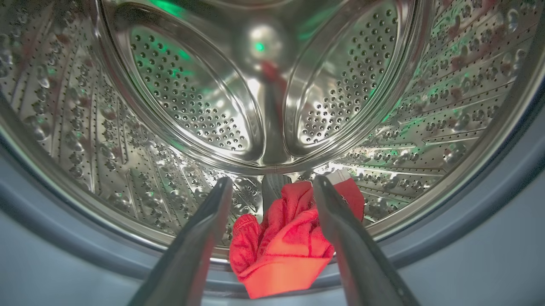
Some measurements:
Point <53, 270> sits 0.127 meters from the camera.
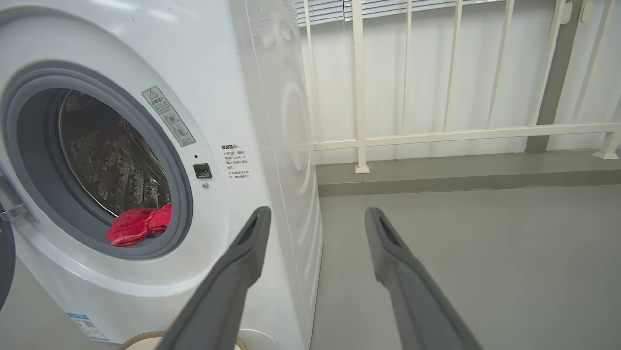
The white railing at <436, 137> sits 1.157 meters from the camera.
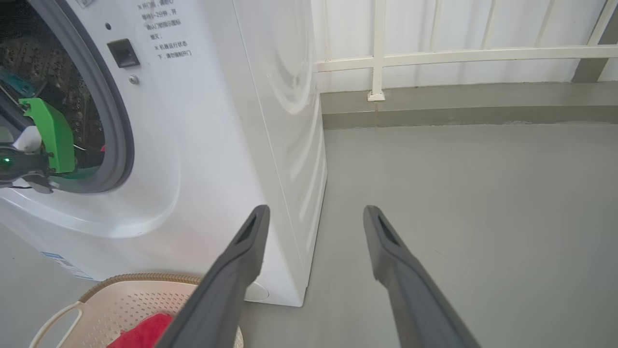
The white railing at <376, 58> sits 0.984 meters from the camera.
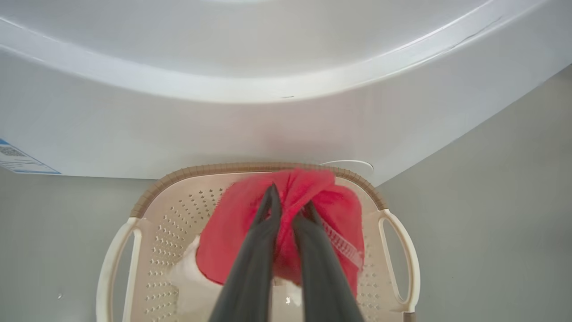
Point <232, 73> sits 0.187 meters from the camera.
